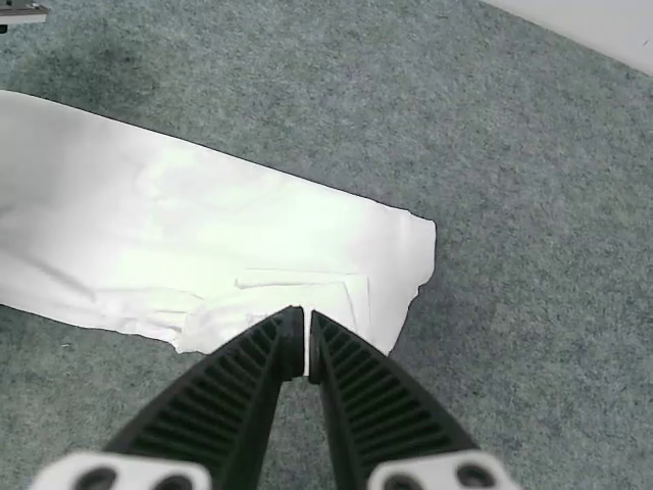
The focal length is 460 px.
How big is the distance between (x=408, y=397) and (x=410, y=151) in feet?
1.038

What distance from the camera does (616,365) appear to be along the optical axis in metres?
0.387

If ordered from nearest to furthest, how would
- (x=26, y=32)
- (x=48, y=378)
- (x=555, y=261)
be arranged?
(x=48, y=378) → (x=26, y=32) → (x=555, y=261)

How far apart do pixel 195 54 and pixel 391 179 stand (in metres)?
0.182

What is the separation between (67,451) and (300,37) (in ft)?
1.133

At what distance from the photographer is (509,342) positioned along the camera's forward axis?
368 mm

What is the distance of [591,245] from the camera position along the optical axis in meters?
0.410

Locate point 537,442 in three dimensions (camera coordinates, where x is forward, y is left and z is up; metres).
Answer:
(0.353, -0.154, -0.151)

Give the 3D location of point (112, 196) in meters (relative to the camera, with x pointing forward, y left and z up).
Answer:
(0.292, 0.141, 0.031)

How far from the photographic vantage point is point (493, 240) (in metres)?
0.387

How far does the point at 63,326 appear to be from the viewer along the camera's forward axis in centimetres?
29.2

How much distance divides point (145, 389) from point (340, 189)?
7.76 inches

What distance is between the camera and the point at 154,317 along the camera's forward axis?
0.924ft

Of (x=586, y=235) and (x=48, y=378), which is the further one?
(x=586, y=235)

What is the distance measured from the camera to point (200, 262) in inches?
11.57

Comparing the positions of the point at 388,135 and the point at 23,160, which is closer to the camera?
the point at 23,160

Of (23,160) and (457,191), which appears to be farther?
(457,191)

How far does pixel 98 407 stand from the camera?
11.27 inches

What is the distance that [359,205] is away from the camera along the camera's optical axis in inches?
12.88

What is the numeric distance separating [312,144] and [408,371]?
19.0 cm

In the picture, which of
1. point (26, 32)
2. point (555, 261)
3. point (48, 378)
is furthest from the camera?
point (555, 261)

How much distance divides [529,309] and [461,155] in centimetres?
14.1

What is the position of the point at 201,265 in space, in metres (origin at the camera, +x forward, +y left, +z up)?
(0.294, 0.086, -0.013)
